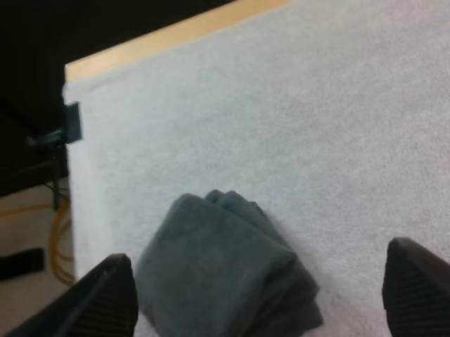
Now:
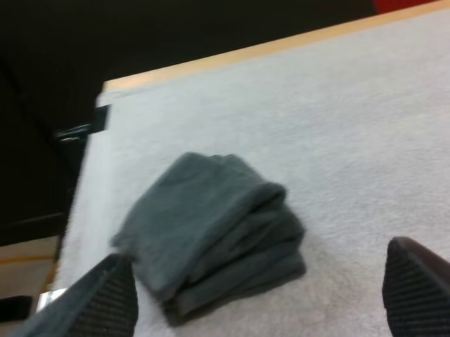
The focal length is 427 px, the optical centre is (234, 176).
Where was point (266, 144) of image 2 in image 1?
[262, 157]
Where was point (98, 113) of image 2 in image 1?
[68, 113]
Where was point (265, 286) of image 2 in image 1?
out of view
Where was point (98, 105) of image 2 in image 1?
[65, 102]
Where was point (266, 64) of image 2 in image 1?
[247, 37]
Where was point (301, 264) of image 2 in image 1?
[318, 318]
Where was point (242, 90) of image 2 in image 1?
[226, 78]
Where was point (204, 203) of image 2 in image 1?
[215, 273]
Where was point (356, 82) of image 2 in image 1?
[350, 64]
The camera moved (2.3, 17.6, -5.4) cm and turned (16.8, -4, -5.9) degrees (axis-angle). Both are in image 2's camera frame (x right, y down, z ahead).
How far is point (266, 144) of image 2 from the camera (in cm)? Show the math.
Same point in image 1: (262, 157)
Lens distortion: small
Corrected for the turn = (262, 157) rotated by (-16.8, 4, 5.9) degrees = (289, 289)
Disparity in y = 289 − 144 = 145 px
Pixels from centre = 289 − 176 = 113 px
Depth = (focal length × move down − pixels from centre × move ahead) ÷ disparity = (427 × 17.6 − 113 × (-5.4)) ÷ 145 = (7515.2 − (-610.2)) ÷ 145 = 8125.4 ÷ 145 = 56.0 cm
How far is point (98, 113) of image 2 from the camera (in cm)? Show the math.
Same point in image 1: (68, 113)
Lens distortion: small
Corrected for the turn = (68, 113) rotated by (-16.8, 4, 5.9) degrees = (103, 224)
Disparity in y = 224 − 113 = 111 px
Pixels from centre = 224 − 176 = 48 px
Depth = (focal length × move down − pixels from centre × move ahead) ÷ disparity = (427 × 17.6 − 48 × (-5.4)) ÷ 111 = (7515.2 − (-259.2)) ÷ 111 = 7774.4 ÷ 111 = 70.0 cm
